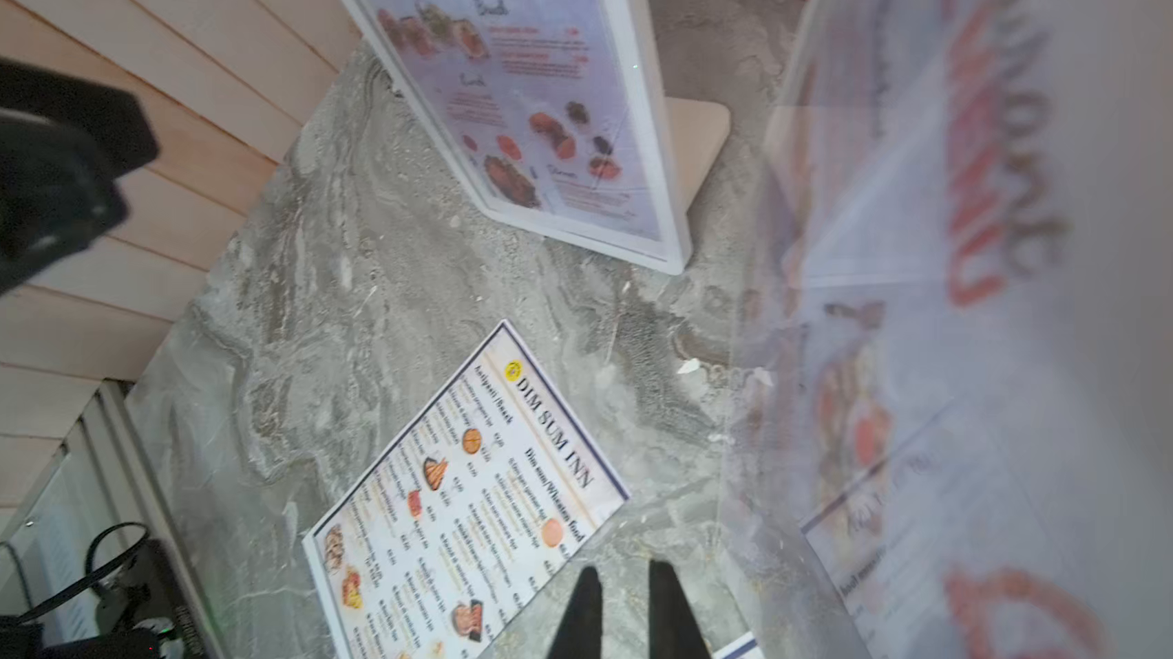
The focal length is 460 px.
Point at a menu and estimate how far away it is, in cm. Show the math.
Position in the image: (493, 487)
Opposite edges: (338, 651), (567, 406)
Size in pixels = √((567 − 338)² + (651 − 406)²) = 335 px
True size ≈ 21.1 cm
Distance from the camera = focal length × true size ÷ size in pixels = 460 × 21.1 ÷ 335 = 29.0 cm
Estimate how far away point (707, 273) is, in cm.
27.1
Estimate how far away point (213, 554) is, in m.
0.366
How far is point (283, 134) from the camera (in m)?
0.525
